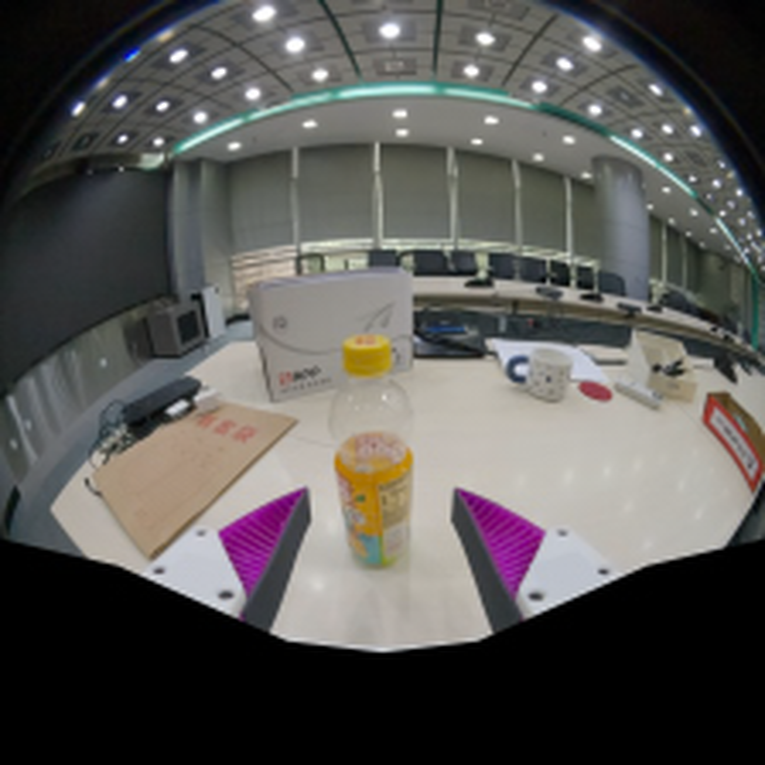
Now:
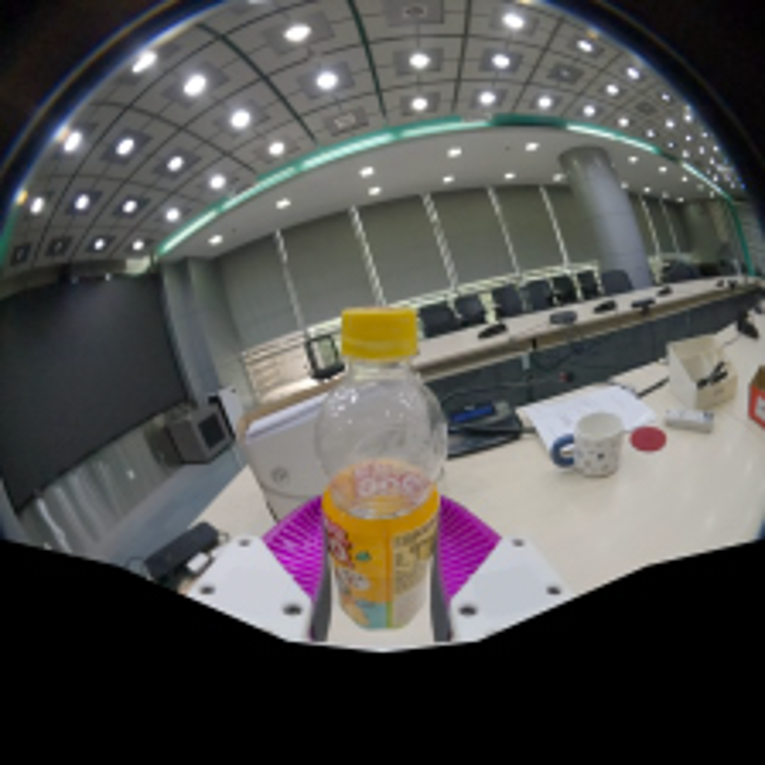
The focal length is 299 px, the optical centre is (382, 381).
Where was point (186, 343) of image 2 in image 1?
[180, 239]
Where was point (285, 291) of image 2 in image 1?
[287, 206]
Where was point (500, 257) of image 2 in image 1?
[505, 226]
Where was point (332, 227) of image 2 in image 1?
[350, 155]
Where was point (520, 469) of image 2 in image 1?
[478, 377]
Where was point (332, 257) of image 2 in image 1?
[343, 183]
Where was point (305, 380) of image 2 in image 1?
hidden
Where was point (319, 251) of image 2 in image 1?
[331, 174]
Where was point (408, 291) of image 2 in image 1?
[407, 232]
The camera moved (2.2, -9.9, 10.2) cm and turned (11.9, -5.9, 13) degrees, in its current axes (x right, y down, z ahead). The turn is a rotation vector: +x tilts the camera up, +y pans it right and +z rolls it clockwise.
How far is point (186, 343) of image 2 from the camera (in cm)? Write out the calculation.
Same point in image 1: (180, 239)
Lens distortion: too large to triangulate
Estimated depth: about 366.1 cm
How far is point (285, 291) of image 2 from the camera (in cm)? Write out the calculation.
Same point in image 1: (287, 206)
Lens distortion: too large to triangulate
Estimated depth: about 485.3 cm
